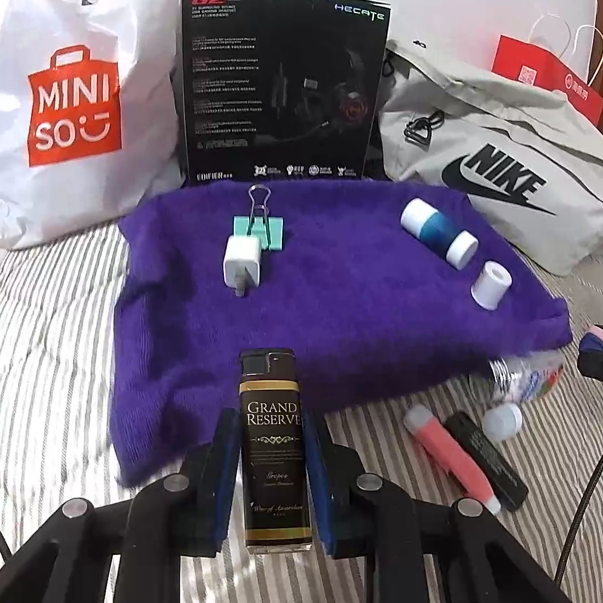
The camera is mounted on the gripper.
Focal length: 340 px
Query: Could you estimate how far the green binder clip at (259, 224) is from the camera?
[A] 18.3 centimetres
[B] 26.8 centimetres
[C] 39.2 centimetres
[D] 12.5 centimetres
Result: B
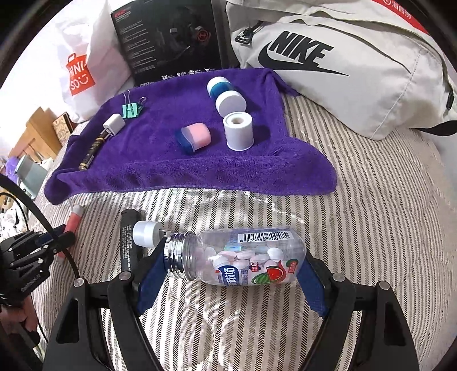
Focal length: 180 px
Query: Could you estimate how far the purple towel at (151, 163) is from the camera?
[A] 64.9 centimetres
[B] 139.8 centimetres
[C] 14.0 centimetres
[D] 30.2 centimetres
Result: C
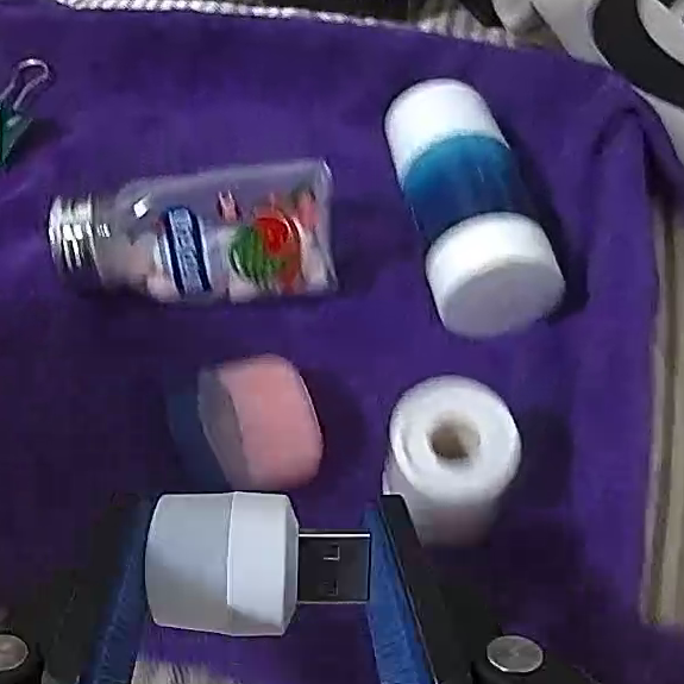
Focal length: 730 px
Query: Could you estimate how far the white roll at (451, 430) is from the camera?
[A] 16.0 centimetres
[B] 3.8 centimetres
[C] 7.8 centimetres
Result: A
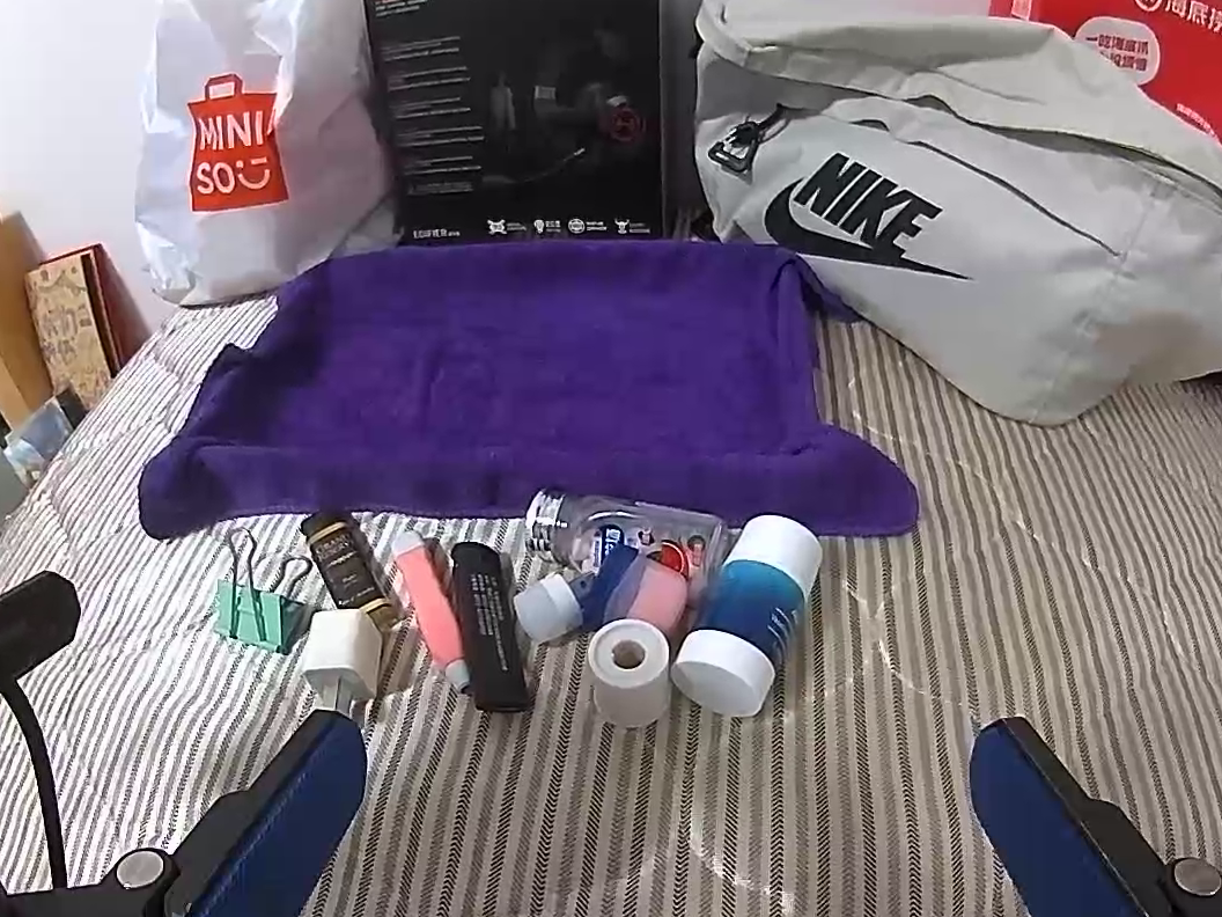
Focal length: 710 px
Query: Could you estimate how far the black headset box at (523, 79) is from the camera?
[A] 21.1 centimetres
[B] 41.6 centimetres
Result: B
